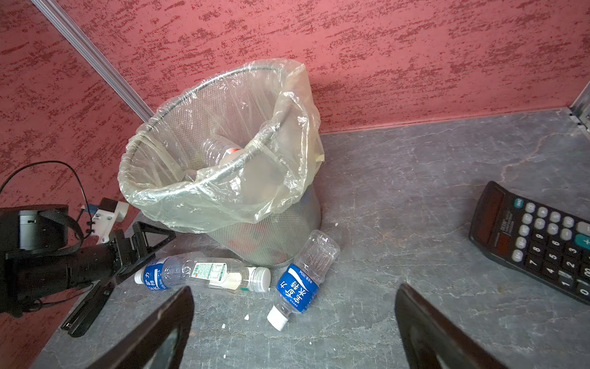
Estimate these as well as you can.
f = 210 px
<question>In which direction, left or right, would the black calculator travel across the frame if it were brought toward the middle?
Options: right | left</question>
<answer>left</answer>
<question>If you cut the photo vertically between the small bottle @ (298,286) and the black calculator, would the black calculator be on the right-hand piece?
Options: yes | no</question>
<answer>yes</answer>
